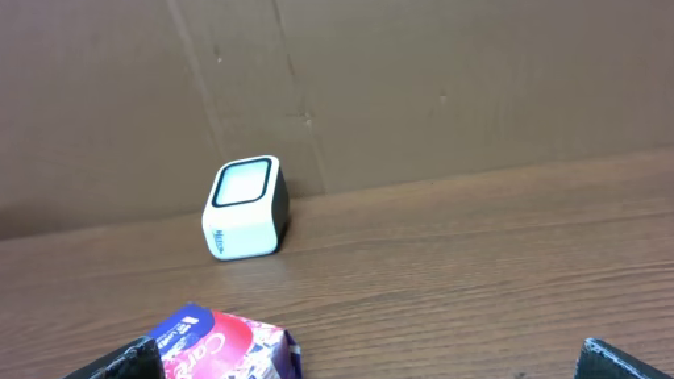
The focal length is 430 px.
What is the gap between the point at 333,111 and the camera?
610mm

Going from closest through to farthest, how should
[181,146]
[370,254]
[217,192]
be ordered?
[370,254] < [217,192] < [181,146]

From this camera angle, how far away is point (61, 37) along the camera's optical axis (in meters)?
0.641

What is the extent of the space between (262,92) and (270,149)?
8.4 centimetres

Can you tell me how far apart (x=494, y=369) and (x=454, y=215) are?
0.785 ft

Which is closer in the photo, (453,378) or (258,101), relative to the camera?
(453,378)

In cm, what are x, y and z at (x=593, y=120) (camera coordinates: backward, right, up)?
(-54.7, 34.1, 9.2)

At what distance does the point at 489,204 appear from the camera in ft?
1.689

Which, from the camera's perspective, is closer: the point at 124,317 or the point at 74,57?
the point at 124,317

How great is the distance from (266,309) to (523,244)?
0.881 ft

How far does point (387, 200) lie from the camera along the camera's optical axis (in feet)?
1.932

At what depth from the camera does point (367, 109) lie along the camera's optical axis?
599mm

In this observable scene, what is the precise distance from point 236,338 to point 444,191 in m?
0.361

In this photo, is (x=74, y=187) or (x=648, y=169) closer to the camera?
(x=648, y=169)

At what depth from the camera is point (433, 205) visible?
54.5cm

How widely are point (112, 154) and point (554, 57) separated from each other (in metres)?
0.668

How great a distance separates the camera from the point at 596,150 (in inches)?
22.10

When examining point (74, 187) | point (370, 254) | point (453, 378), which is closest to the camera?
point (453, 378)

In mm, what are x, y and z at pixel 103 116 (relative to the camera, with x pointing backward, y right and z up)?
(-682, -357, 111)

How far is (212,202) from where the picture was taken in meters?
0.542

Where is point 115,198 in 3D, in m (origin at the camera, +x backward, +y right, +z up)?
(-0.744, -0.372, -0.015)

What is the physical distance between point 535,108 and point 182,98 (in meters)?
0.498

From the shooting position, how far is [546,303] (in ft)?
1.116
